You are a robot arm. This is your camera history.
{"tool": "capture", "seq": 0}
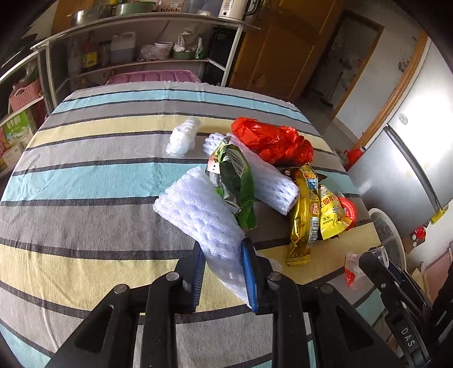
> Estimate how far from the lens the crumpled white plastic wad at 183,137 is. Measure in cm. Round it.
17 centimetres
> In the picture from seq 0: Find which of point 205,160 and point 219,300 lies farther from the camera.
point 205,160
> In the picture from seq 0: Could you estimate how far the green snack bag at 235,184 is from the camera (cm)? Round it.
12 centimetres
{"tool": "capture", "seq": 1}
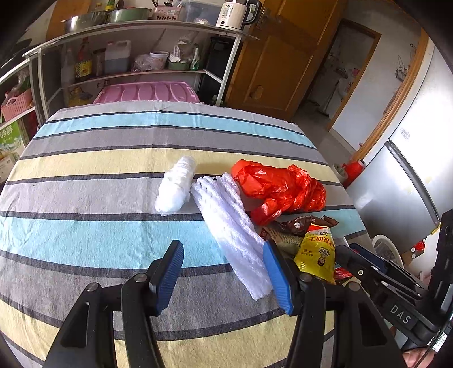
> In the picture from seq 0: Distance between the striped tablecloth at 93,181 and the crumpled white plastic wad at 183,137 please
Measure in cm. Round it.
11 centimetres
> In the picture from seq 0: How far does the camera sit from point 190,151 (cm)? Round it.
20 centimetres
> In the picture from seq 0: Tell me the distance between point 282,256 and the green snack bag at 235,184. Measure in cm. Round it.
9 centimetres
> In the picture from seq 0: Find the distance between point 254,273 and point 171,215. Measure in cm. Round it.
6 centimetres
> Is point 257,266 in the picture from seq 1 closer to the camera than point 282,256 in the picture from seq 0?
yes
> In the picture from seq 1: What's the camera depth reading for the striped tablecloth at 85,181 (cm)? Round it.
15 centimetres
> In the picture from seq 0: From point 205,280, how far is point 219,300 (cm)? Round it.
2 centimetres
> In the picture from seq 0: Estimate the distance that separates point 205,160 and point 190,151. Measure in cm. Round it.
2 centimetres
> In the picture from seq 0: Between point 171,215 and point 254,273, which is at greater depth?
point 171,215
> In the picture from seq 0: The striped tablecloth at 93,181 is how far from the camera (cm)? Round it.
14 centimetres
